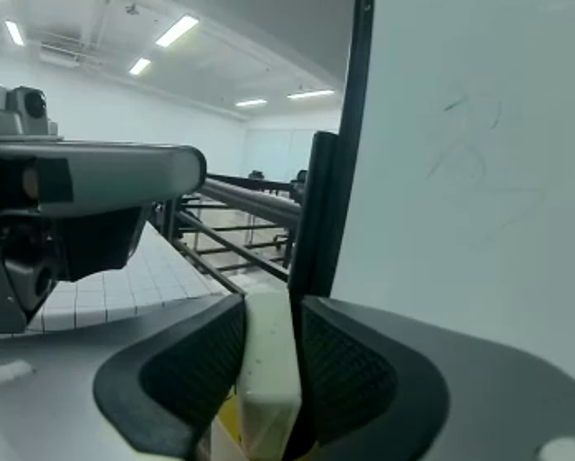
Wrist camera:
Prompt: Out of point [200, 114] and point [167, 169], which is closer in?
Response: point [167, 169]

Prompt: From the camera, how far is point [151, 65]?
Response: 3.86 metres

Prompt: Would point [218, 116] be more than 3 metres from the camera in this shot? Answer yes or no.
Response: yes

